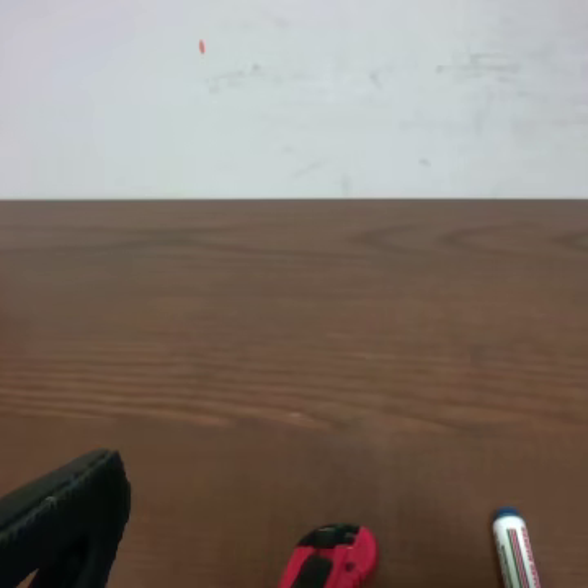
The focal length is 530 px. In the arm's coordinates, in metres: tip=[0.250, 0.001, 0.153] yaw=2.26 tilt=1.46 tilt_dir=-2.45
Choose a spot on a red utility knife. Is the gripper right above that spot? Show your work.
Red utility knife: at (335, 554)
Going straight down, the gripper lands: below the picture
Error right in the picture: about -0.018 m
Error up in the picture: about 0.079 m
Picture right, in the arm's axes = (cos(yaw), sin(yaw)) = (cos(2.26), sin(2.26)) = (-0.636, 0.772)
Picture up, in the arm's axes = (-sin(yaw), cos(yaw)) = (-0.772, -0.636)
Move = error right * picture right + error up * picture up = -0.018 * (-0.636, 0.772) + 0.079 * (-0.772, -0.636) = (-0.050, -0.064) m
New position = tip + move = (0.250, 0.001) + (-0.050, -0.064) = (0.200, -0.063) m
Distance to move = sqrt((-0.050)^2 + (-0.064)^2) = 0.081 m
Lined up (within 0.02 m)? 0.081 >= 0.02, so no
